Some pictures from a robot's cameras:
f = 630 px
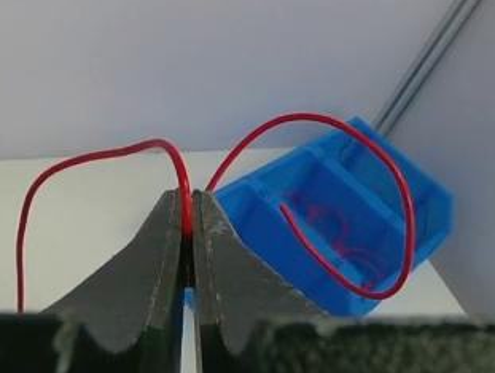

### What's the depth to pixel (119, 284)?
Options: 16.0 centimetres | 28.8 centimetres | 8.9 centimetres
8.9 centimetres

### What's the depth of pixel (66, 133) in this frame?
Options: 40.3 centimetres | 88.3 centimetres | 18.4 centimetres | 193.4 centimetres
88.3 centimetres

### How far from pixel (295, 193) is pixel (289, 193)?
1.0 centimetres

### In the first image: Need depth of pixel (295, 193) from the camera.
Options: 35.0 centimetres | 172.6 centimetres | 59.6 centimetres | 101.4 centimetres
101.4 centimetres

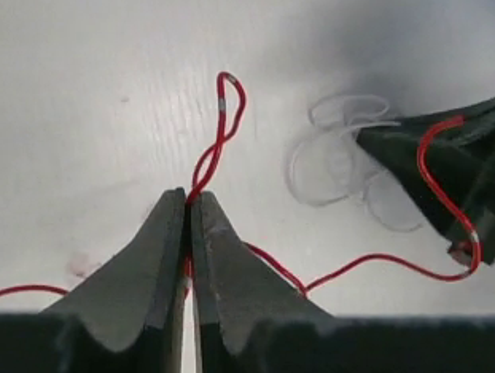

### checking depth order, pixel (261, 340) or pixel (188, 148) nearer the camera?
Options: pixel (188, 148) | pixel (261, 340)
pixel (261, 340)

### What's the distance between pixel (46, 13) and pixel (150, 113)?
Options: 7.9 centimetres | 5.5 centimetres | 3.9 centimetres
7.9 centimetres

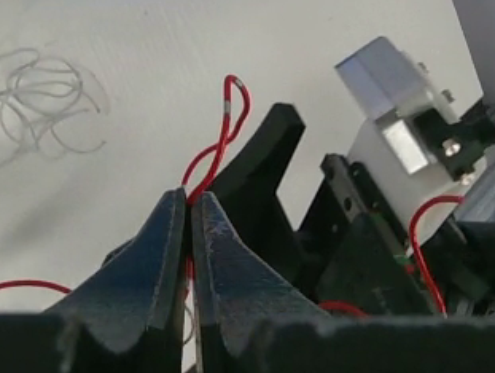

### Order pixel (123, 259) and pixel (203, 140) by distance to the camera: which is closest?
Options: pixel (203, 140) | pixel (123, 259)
pixel (123, 259)

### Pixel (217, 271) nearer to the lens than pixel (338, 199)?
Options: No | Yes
Yes

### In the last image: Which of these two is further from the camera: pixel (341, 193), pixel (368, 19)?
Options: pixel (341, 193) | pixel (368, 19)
pixel (368, 19)

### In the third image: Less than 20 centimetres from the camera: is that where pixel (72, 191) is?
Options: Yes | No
No

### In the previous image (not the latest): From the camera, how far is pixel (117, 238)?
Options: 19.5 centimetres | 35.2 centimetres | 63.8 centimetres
35.2 centimetres

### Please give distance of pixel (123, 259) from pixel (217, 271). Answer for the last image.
1.6 centimetres

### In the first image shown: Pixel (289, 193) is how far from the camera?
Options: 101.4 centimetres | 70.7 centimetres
101.4 centimetres

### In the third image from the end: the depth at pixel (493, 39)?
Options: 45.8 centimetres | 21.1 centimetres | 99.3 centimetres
99.3 centimetres

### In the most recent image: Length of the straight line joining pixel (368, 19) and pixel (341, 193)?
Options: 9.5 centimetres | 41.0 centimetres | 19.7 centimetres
41.0 centimetres

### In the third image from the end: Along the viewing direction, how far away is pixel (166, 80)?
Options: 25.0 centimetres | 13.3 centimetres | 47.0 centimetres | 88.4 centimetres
88.4 centimetres

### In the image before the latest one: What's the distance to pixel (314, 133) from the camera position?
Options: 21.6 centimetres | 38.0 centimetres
38.0 centimetres

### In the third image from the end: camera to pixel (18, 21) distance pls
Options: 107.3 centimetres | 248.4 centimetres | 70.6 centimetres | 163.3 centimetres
70.6 centimetres

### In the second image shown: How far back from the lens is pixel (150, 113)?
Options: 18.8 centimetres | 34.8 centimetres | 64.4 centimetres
34.8 centimetres

